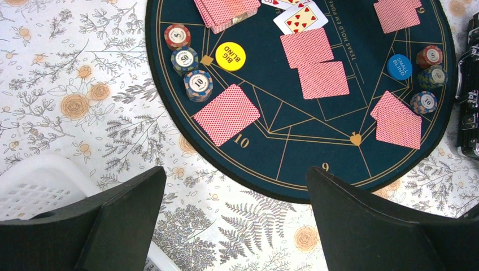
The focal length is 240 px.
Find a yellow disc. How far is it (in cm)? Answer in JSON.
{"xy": [230, 56], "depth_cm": 40.3}
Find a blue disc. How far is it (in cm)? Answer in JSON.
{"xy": [400, 67], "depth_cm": 45.1}
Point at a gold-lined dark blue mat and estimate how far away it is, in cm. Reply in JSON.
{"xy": [260, 84], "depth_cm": 40.8}
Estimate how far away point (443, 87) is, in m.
0.46
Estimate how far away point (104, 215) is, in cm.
8.0
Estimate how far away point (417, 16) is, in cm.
48.0
